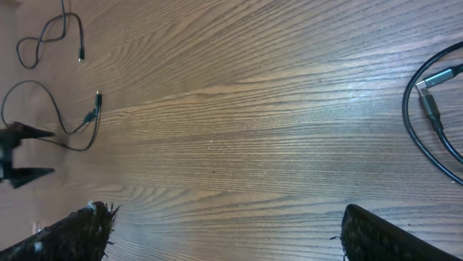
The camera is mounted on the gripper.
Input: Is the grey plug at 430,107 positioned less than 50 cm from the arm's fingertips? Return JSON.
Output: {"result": true}
